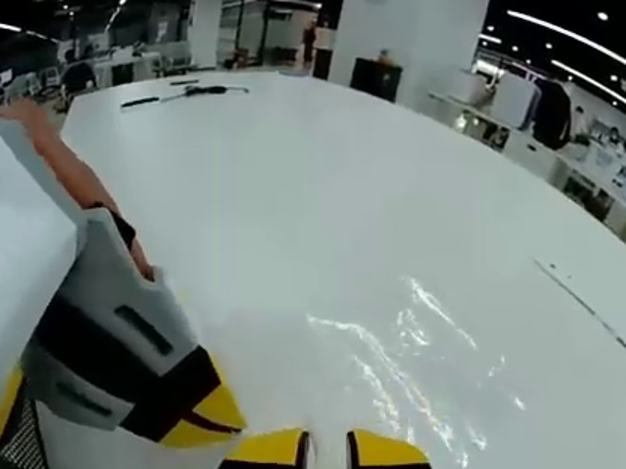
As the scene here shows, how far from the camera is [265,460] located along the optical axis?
0.239ft

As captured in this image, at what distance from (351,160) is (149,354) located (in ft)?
1.64

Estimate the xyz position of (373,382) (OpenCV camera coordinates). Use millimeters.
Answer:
(43, 104, 203)

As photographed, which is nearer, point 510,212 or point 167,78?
point 510,212

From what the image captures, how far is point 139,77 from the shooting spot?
3766 mm

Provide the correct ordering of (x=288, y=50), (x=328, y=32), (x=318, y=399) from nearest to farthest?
(x=318, y=399)
(x=328, y=32)
(x=288, y=50)

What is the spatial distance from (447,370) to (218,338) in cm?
17.8

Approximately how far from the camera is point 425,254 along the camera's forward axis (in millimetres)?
343

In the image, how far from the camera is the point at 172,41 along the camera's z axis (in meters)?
4.24

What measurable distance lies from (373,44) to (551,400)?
8.729ft

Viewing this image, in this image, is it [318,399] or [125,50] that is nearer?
[318,399]

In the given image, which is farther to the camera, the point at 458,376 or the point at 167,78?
the point at 167,78

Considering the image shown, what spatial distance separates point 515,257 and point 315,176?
0.31 metres

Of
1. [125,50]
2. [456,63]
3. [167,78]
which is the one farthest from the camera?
[125,50]

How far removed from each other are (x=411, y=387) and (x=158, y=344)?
0.18m

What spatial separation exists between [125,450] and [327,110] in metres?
0.89

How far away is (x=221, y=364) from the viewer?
7.79 inches

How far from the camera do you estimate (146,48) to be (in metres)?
4.02

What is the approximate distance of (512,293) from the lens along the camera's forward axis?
0.31m

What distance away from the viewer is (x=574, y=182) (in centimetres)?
287.5

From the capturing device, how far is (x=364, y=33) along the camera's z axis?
2248 mm

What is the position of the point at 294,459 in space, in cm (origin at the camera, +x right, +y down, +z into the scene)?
(-0.6, 6.5, 7.5)

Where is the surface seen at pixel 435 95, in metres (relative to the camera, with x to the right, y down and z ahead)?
(0.917, -1.095, 2.145)
